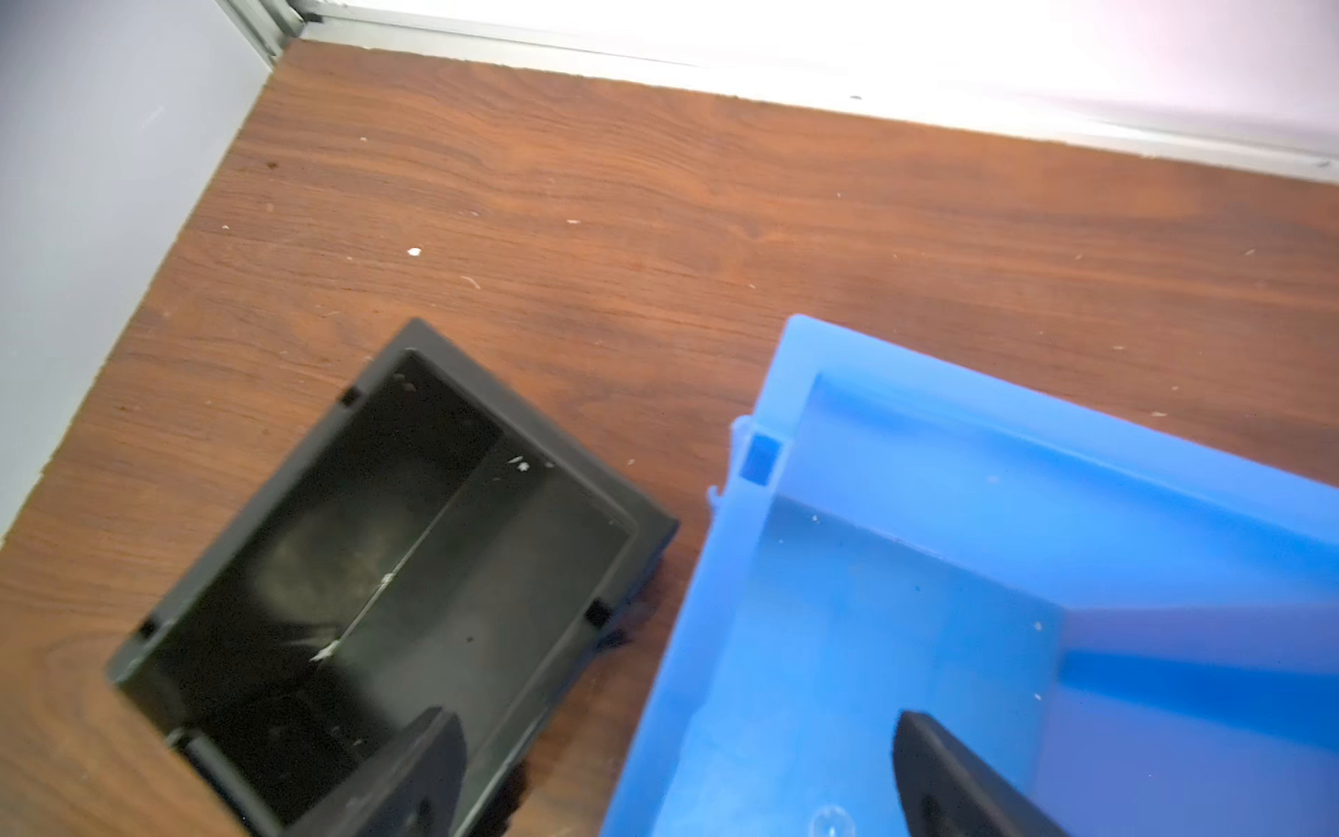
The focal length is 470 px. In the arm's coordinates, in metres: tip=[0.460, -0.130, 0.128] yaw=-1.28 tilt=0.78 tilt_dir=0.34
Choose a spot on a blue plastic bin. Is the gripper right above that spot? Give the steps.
Blue plastic bin: pixel (973, 553)
Going straight down, the gripper lands at: (672, 716)
Gap right in the picture ≈ 0.116 m
Gap up in the picture ≈ 0.042 m
Picture right, in the arm's axes = (cos(yaw), sin(yaw)) = (cos(-1.28), sin(-1.28)) = (0.287, -0.958)
Picture up, in the arm's axes = (-sin(yaw), cos(yaw)) = (0.958, 0.287)
Move = gap right × picture right + gap up × picture up = 0.116 × (0.287, -0.958) + 0.042 × (0.958, 0.287) = (0.074, -0.099) m
Target = tip + move = (0.460, -0.130) + (0.074, -0.099) = (0.534, -0.229) m
Distance to move = √(0.074² + (-0.099)²) = 0.124 m
Lined up (within 0.02 m)? 0.124 ≥ 0.02, so no
